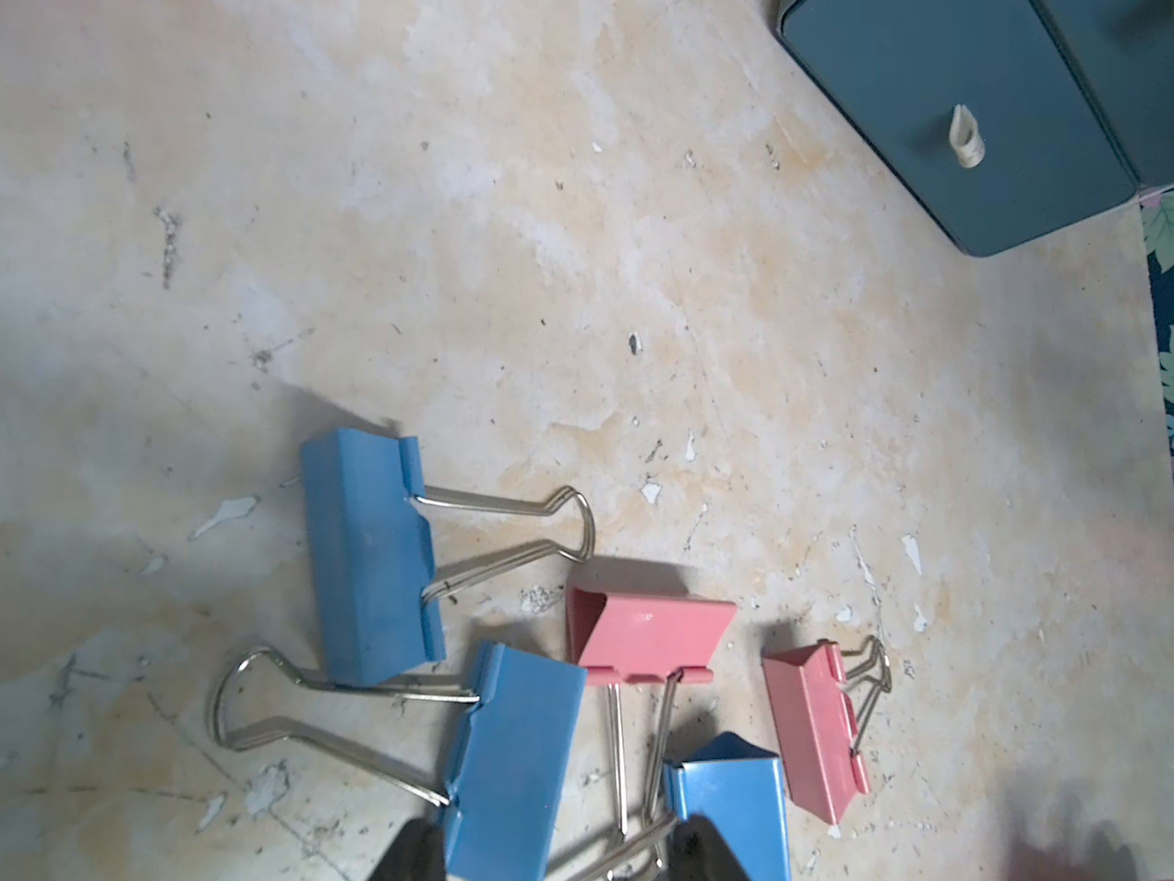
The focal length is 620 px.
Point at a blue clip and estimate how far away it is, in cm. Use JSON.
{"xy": [727, 786], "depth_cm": 18.0}
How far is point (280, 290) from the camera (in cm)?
14.6
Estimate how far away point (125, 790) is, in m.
0.118
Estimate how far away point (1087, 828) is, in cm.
35.9
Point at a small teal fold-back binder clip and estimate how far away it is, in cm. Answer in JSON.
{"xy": [524, 697], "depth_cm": 15.4}
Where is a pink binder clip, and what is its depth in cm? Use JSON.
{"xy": [813, 682], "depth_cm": 21.0}
